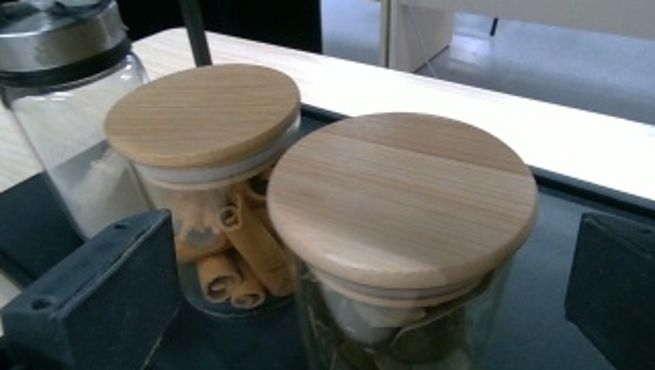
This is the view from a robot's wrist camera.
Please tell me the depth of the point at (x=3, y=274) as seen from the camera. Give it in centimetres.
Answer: 21.4
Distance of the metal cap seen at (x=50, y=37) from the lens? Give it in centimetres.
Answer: 14.8
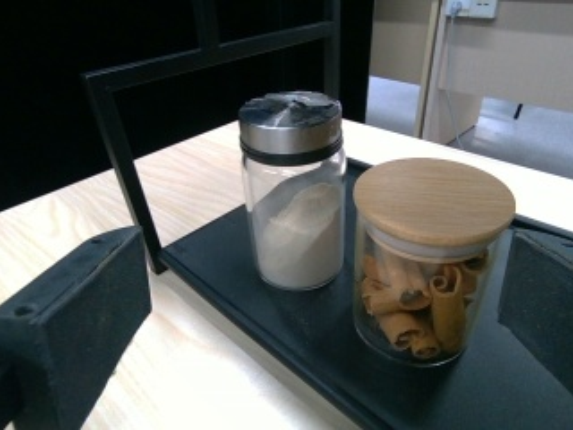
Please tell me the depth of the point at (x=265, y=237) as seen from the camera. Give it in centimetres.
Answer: 21.3
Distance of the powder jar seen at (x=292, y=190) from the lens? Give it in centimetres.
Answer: 19.1
